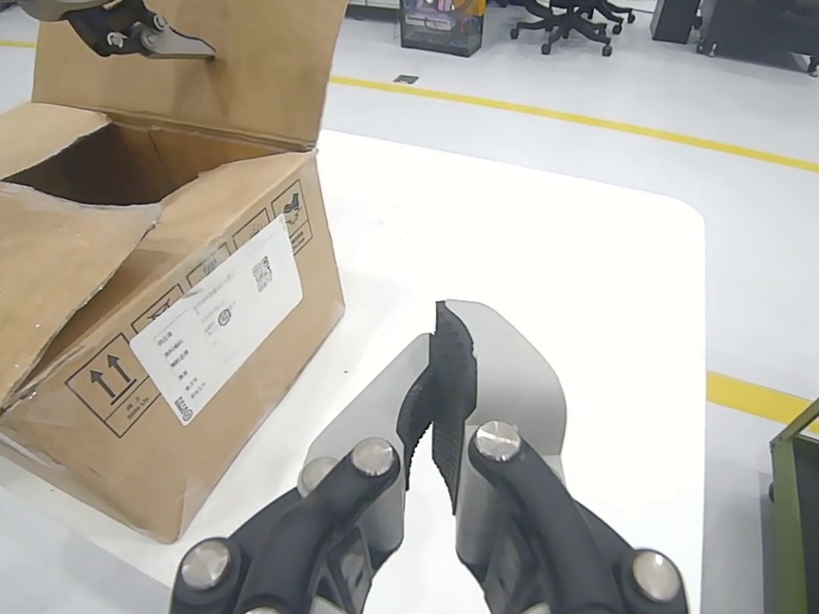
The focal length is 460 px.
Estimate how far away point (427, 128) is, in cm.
212.8
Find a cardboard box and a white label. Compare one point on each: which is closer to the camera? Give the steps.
Cardboard box: pixel (101, 279), depth ≈ 20.6 cm
White label: pixel (215, 328), depth ≈ 27.9 cm
Compare the depths: 20.6 < 27.9
Closer to the camera: cardboard box
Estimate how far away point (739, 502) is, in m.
0.961
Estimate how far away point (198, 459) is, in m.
0.300
